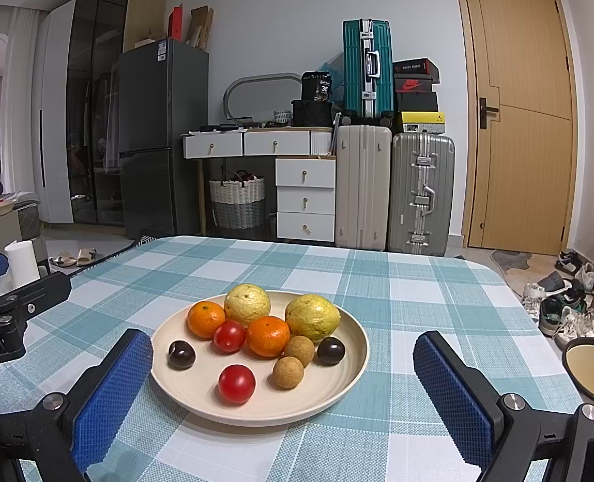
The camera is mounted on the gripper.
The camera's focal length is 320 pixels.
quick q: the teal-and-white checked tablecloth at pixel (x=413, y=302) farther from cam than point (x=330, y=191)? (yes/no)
No.
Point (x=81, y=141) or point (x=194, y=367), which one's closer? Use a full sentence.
Comparing point (x=194, y=367) with point (x=81, y=141), the nearer to the camera is point (x=194, y=367).
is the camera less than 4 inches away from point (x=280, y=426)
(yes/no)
No.
